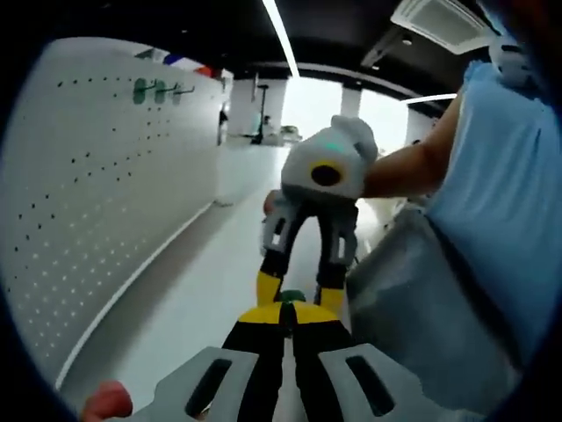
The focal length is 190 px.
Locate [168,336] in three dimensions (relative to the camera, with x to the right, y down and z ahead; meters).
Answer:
(-0.162, 0.168, 0.182)

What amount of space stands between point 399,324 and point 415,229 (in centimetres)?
14.2

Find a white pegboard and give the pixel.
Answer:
(105, 193)

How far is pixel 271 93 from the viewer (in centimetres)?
450.2

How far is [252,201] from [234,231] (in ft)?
0.60

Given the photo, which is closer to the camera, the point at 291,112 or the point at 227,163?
the point at 227,163

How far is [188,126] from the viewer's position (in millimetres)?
344

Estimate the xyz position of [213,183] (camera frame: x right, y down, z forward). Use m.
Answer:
(-0.217, -0.099, 0.541)

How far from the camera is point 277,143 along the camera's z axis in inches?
126.67

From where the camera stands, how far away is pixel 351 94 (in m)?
4.24

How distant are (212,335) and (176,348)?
0.06m

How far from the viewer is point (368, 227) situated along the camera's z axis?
7.228 ft

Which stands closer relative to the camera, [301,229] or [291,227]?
[291,227]

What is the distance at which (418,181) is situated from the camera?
0.25 meters

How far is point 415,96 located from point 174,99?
18.657 feet

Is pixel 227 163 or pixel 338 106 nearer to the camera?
pixel 227 163

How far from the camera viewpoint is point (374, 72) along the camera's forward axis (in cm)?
318.6

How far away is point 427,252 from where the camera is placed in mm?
201
